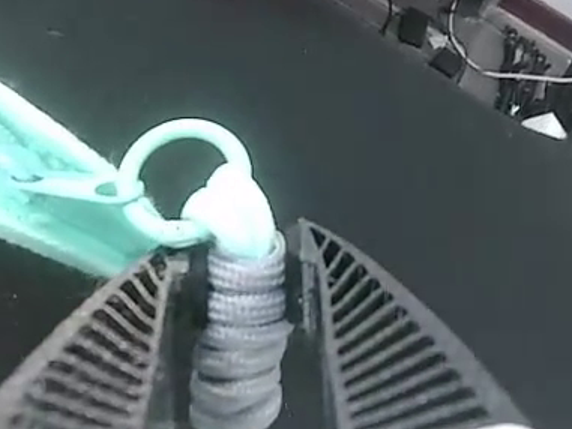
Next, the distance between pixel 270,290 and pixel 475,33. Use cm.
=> 179.6
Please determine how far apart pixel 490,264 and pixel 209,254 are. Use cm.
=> 31.4
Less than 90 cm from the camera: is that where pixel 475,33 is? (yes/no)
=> No
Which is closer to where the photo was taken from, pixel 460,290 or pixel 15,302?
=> pixel 15,302
